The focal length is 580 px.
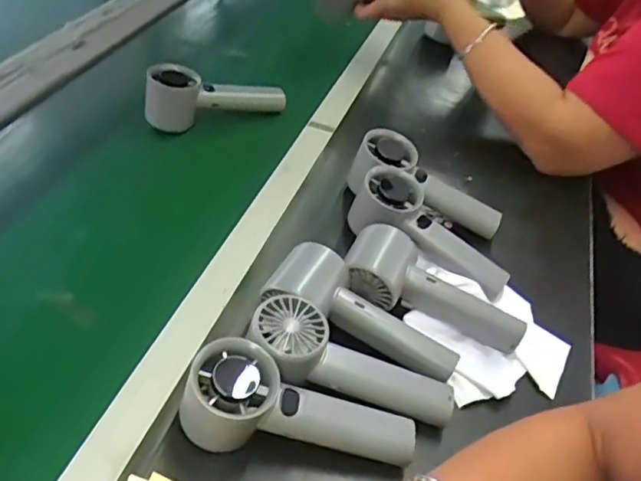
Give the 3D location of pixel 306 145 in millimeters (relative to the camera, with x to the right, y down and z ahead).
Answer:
(-15, -104, 629)

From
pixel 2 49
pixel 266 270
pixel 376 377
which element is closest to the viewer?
pixel 376 377

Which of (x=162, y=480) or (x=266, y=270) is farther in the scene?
(x=266, y=270)

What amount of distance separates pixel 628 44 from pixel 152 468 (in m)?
0.61

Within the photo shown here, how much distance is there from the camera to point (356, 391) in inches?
16.50

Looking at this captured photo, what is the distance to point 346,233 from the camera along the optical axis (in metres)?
0.55

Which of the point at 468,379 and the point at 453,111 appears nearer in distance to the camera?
the point at 468,379

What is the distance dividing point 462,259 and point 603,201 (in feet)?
1.09

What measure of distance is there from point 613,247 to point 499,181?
197mm

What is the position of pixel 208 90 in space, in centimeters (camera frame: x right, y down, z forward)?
(-12.4, -16.6, 63.9)

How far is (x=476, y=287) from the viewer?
50.8 centimetres

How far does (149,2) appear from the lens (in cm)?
88.7

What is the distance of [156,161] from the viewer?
2.186 ft

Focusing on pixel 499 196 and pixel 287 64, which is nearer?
pixel 499 196

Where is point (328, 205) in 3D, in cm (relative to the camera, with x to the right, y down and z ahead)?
(0.9, -3.7, 61.3)

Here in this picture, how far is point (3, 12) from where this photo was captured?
1.26m

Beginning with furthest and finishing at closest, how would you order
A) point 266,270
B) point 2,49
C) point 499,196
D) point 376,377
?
1. point 2,49
2. point 499,196
3. point 266,270
4. point 376,377

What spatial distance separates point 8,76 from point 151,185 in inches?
8.02

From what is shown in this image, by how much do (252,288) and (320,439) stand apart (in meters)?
0.16

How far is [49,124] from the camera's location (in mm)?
591

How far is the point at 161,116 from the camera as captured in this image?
62.3 cm

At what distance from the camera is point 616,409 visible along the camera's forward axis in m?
0.34

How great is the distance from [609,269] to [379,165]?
1.472ft
